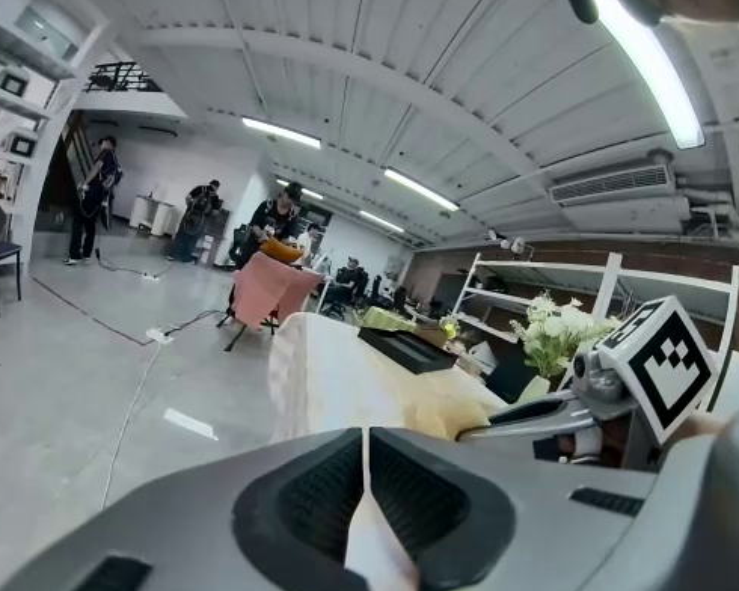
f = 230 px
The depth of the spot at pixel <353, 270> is 4557 millimeters.
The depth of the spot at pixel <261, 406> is 1238 millimeters.
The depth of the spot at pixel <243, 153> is 4091 millimeters.
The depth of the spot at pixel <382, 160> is 3457 millimeters.
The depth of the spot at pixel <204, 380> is 1191 millimeters.
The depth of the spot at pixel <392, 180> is 3901 millimeters.
